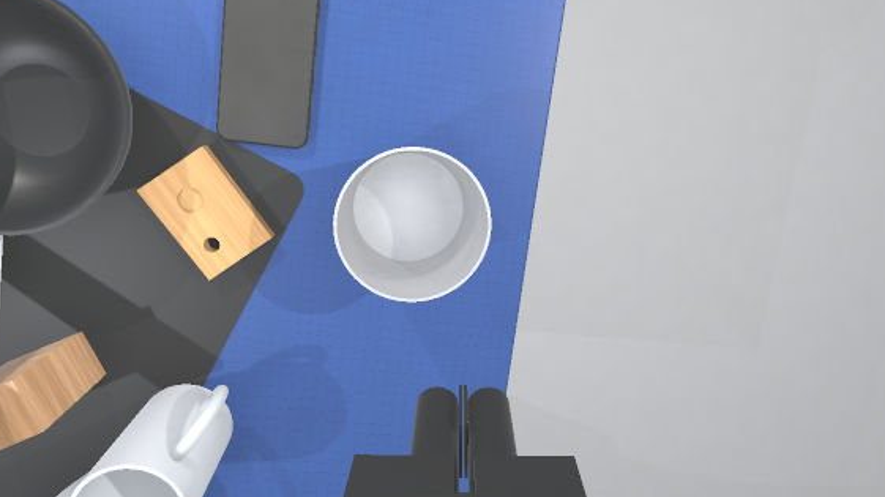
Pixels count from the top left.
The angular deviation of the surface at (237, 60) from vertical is 90°.
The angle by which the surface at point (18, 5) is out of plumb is 33°.
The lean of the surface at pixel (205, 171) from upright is 89°.
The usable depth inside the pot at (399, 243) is 80mm.
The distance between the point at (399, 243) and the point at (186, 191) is 175mm.
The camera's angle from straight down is 14°.
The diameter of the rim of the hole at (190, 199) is 20mm.
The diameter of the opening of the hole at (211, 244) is 13mm.
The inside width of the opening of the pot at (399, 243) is 106mm.
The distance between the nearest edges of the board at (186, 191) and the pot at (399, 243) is 65mm.
